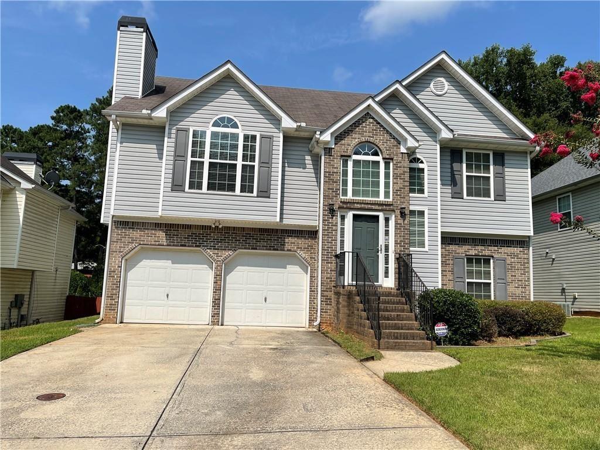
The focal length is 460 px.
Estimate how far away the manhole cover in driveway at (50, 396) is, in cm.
583.2
